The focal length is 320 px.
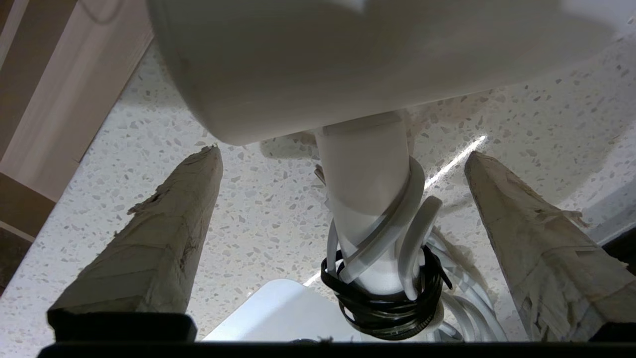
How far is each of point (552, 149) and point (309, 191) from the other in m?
0.151

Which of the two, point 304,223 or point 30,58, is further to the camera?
point 30,58

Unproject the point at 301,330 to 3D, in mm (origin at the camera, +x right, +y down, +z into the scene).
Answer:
(-15, 125, 270)

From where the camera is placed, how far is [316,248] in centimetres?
22.6

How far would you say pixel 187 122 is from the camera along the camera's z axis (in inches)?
6.96

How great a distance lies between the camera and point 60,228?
208 millimetres

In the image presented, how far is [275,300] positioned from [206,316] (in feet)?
0.189

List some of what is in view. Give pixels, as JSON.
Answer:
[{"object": "cord", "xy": [422, 224]}, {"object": "black band", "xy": [382, 309]}]

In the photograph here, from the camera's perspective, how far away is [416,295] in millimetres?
158

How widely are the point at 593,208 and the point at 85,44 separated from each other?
0.878 meters

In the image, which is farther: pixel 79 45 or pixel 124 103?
pixel 79 45

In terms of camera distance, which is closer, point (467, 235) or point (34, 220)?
point (467, 235)

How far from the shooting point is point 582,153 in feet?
0.650

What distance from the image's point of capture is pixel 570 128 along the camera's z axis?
0.620ft

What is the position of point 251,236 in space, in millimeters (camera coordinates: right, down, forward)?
(-45, 37, 218)

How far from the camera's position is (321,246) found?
0.738 feet

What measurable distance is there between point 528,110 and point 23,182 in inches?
43.59

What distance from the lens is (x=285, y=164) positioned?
0.631ft
